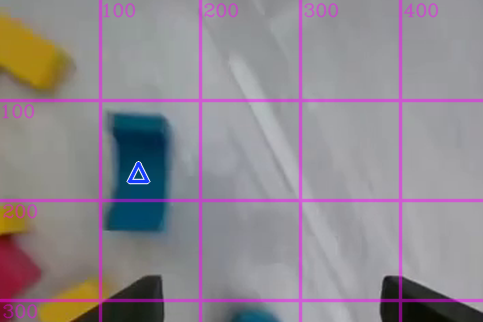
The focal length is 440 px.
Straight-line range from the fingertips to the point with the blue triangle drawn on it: 15.5cm.
